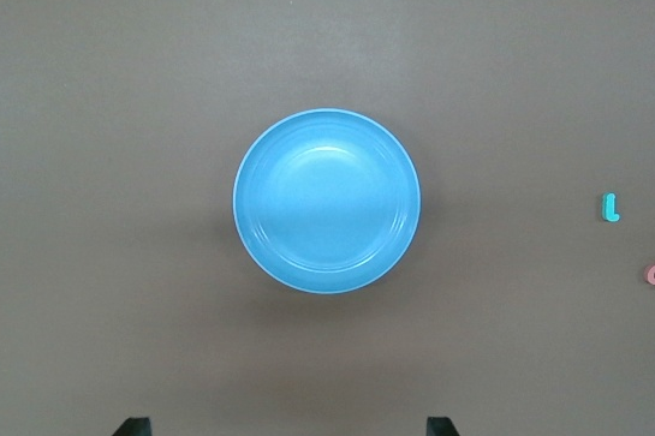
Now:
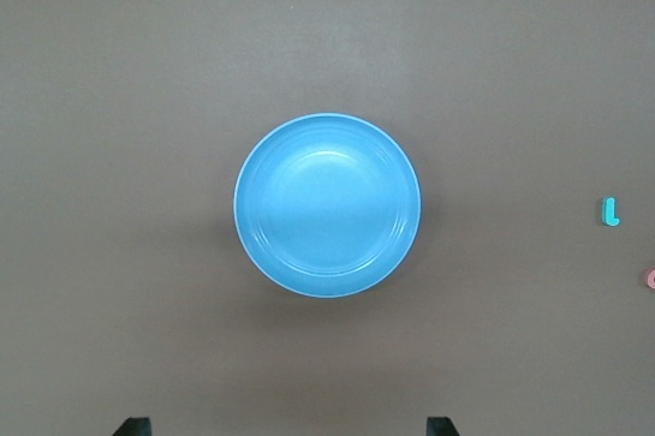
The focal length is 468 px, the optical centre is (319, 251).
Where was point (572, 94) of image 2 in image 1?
[572, 89]
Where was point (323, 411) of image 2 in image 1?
[323, 408]
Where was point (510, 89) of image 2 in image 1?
[510, 84]
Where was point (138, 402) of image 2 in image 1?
[138, 402]
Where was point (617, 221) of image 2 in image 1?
[617, 217]
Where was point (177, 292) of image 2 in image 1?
[176, 289]
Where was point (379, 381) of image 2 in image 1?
[379, 378]
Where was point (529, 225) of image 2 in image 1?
[529, 221]
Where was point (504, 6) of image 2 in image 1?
[504, 1]
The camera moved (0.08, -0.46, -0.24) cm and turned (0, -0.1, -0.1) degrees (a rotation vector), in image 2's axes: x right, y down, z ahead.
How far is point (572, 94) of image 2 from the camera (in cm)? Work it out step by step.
Match in image 1: (572, 89)
Lens distortion: small
Corrected for the turn = (572, 89) rotated by (0, 0.1, 0.1) degrees = (573, 89)
Disparity in y = 89 − 94 = -5 px, too small to triangulate
Depth by eye ≈ 48.7 cm
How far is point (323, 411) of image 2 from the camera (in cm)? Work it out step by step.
Match in image 1: (323, 408)
Lens distortion: small
Corrected for the turn = (323, 408) rotated by (0, 0.1, 0.1) degrees = (324, 408)
Disparity in y = 408 − 411 = -3 px, too small to triangulate
Depth by eye ≈ 57.7 cm
